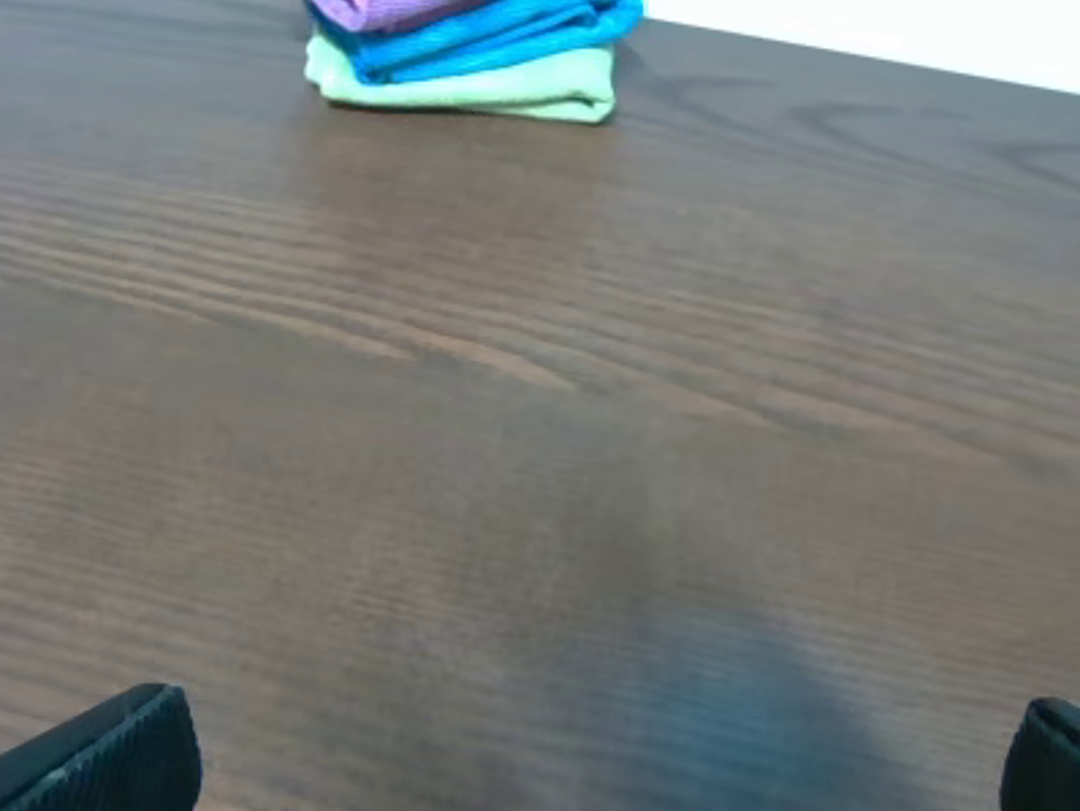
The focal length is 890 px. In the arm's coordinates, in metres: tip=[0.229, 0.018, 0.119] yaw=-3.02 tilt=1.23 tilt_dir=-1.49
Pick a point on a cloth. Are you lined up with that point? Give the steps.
Cloth: pixel (554, 88)
Where the gripper would land if it went straight down: below the image
Offset right in the image ≈ -0.010 m
Offset up in the image ≈ 0.391 m
Image right, in the arm's axes = (cos(yaw), sin(yaw)) = (cos(-3.02), sin(-3.02)) = (-0.993, -0.121)
Image up, in the arm's axes = (-sin(yaw), cos(yaw)) = (0.121, -0.993)
Move = offset right × image right + offset up × image up = -0.010 × (-0.993, -0.121) + 0.391 × (0.121, -0.993) = (0.057, -0.387) m
Goal = tip + move = (0.229, 0.018) + (0.057, -0.387) = (0.286, -0.369) m
Length of the move = √(0.057² + (-0.387)²) = 0.391 m
Lined up (within 0.02 m)? 0.391 ≥ 0.02, so no
